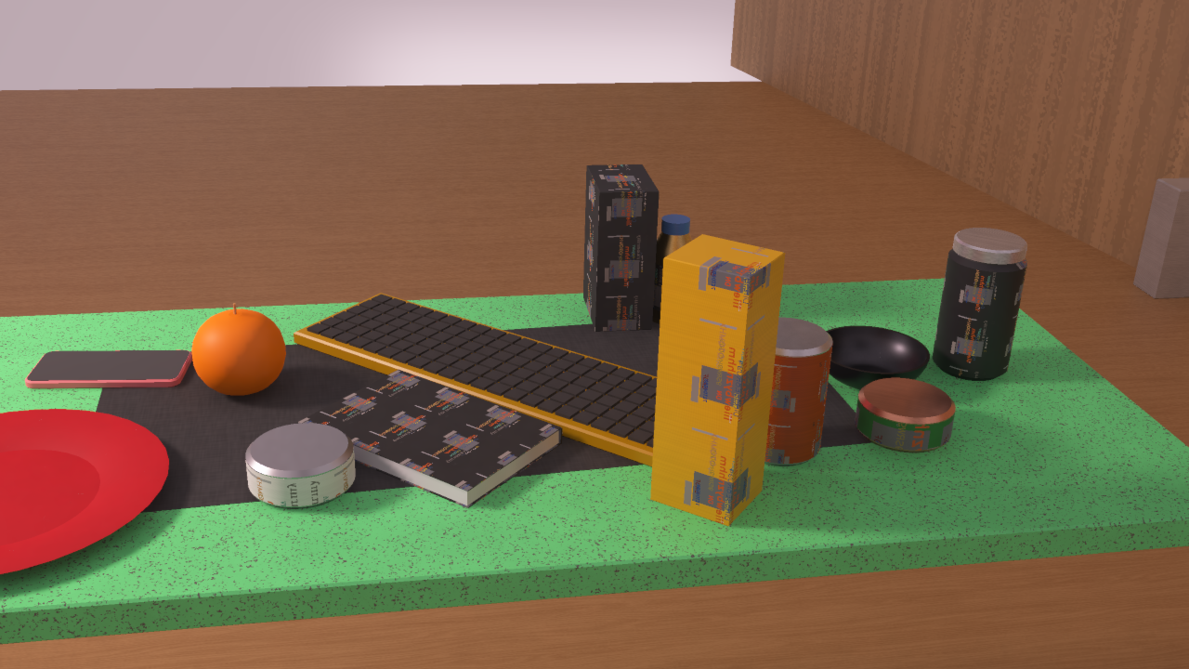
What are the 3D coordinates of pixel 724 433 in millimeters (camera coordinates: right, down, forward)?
(98, 75, 931)

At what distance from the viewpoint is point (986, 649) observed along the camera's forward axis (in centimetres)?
199.7

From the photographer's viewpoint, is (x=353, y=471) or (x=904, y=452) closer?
(x=353, y=471)

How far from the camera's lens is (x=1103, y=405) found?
1.166 metres

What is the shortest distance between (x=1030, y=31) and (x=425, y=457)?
11.370 feet

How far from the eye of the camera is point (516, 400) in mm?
1110

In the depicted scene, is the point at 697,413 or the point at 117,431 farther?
the point at 117,431

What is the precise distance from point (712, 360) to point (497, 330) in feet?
1.246

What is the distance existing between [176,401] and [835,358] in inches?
24.91

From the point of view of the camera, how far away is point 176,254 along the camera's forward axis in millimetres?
3500

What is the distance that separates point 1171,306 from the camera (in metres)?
3.352

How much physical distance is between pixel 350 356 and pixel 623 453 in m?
0.314

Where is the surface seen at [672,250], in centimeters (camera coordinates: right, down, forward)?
(8.1, -8.8, 127.5)

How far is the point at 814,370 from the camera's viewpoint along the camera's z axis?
3.308ft

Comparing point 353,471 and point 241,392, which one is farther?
point 241,392

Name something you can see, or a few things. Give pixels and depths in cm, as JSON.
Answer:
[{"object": "box", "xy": [714, 375], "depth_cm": 91.7}]

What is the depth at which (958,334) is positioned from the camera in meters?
1.191

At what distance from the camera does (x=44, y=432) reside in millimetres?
1044
